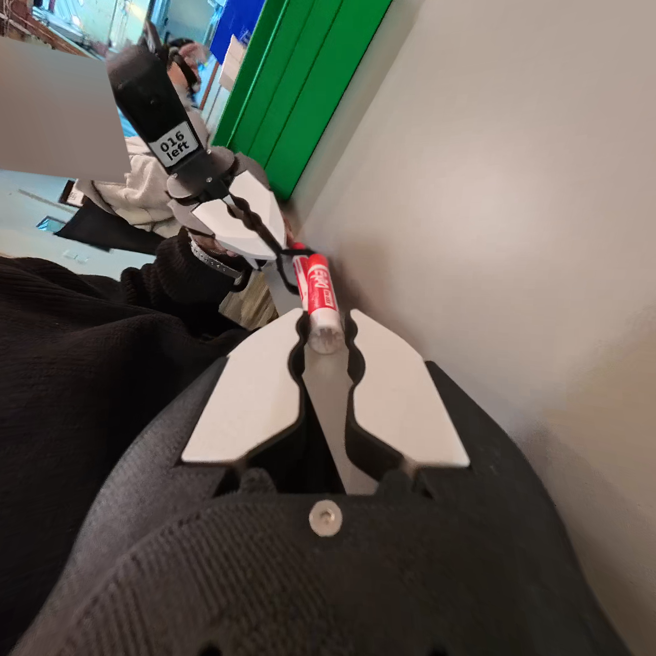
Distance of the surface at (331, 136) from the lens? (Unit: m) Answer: About 0.356 meters
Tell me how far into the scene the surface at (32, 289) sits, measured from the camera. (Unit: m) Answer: About 0.278 meters
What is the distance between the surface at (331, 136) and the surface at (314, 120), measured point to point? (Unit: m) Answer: About 0.034 meters
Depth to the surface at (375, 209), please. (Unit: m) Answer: About 0.248 meters
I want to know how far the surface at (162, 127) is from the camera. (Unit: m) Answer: About 0.234 meters
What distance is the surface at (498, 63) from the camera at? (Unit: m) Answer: About 0.187 meters
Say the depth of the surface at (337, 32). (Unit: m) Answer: About 0.315 meters
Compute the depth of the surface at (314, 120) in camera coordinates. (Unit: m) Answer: About 0.360 meters
